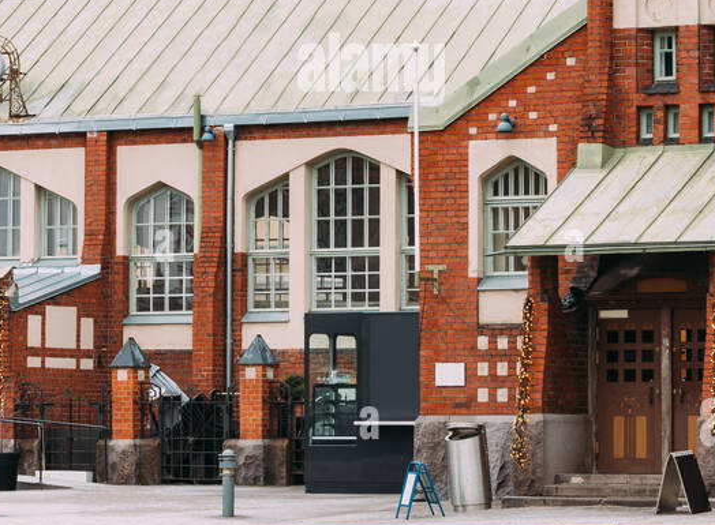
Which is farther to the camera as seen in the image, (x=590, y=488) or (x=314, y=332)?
(x=314, y=332)

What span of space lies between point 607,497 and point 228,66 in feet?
61.1

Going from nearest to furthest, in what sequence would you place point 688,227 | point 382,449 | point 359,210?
1. point 688,227
2. point 382,449
3. point 359,210

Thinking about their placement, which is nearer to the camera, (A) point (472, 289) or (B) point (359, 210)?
(A) point (472, 289)

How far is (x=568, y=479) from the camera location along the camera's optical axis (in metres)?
38.0

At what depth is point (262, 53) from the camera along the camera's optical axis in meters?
52.7

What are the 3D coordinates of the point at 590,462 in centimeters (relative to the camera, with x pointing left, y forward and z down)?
(-363, 3904, 313)

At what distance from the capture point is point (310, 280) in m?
49.9

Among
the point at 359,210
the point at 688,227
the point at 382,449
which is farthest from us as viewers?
the point at 359,210

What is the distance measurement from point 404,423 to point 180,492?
5321mm

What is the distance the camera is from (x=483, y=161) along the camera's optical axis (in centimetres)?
4086

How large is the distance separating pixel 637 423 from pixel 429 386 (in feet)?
12.1

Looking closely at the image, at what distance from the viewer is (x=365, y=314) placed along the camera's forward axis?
42.5 m

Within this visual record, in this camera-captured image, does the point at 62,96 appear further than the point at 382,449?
Yes

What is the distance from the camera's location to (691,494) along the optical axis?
34.2m

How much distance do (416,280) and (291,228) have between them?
137 inches

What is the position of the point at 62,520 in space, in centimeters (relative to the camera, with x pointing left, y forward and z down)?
(437, 3712, 381)

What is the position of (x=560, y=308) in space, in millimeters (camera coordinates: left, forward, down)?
(-3117, 38353, 712)

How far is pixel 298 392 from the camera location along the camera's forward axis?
47793 millimetres

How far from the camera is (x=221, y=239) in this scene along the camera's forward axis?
50528mm

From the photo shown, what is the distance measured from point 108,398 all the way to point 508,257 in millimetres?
13524

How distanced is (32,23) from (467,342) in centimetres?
2055

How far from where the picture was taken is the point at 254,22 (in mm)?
54314
